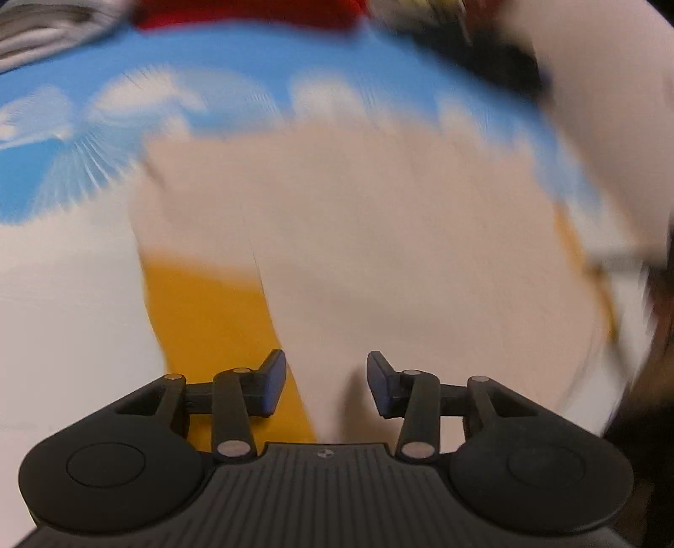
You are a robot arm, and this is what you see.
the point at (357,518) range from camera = 0.042m
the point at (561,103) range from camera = 1.081m
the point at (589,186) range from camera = 0.762m
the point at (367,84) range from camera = 0.535m
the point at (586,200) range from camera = 0.679m
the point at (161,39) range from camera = 0.453m
